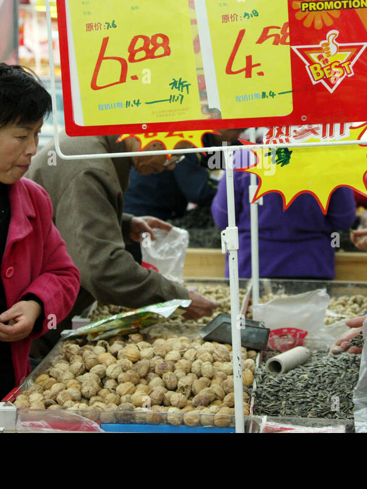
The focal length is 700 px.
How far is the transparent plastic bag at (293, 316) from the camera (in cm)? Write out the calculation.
Edge pixels: (252, 313), (325, 313)
Real size ≈ 26.9 cm
Size in pixels = 325 − 252 = 73 px
Distance = focal length × real size / size in pixels = 700 × 26.9 / 73 = 257.9 cm
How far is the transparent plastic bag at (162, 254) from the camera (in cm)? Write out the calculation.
Edge pixels: (173, 226), (173, 281)
Real size ≈ 25.0 cm
Size in pixels = 281 − 226 = 55 px
Distance = focal length × real size / size in pixels = 700 × 25.0 / 55 = 318.2 cm
